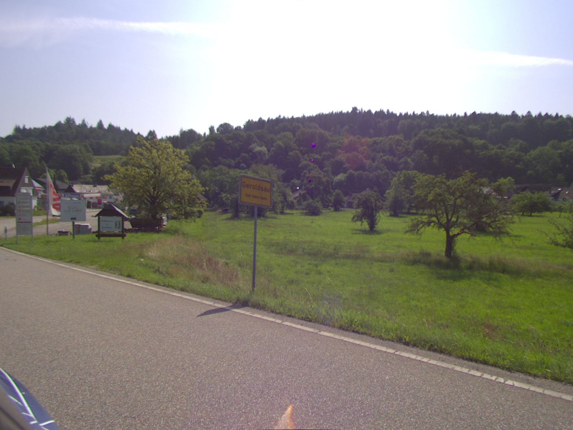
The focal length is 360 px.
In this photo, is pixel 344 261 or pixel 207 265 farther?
pixel 344 261

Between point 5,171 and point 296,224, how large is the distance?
6827 centimetres

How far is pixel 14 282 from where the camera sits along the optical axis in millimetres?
9427

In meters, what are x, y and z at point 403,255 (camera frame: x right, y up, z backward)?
(9.24, -3.11, -27.93)

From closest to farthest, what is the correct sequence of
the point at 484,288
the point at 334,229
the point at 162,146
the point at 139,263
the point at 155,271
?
the point at 155,271, the point at 139,263, the point at 484,288, the point at 162,146, the point at 334,229

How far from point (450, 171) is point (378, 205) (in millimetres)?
22579

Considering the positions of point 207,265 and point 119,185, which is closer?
point 207,265

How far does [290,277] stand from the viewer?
20.4 meters

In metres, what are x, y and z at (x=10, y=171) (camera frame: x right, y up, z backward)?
(-61.48, 9.55, -82.54)

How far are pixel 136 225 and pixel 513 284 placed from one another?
38810 millimetres

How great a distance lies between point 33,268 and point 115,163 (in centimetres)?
3407

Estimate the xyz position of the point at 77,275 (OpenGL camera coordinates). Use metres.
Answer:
(-6.07, -1.70, -10.68)

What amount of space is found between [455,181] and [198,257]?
69.9 ft

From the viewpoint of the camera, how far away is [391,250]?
3132cm

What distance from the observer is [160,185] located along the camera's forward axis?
143ft

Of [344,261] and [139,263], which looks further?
[344,261]

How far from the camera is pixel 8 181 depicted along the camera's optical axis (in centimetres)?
8041

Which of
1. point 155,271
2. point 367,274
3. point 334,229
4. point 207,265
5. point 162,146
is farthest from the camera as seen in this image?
point 334,229

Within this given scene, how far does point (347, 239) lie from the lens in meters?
39.3

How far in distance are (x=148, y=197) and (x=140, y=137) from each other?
675cm

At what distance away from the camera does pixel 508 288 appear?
1816cm

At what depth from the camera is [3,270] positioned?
11.8 m

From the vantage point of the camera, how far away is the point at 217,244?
33637mm
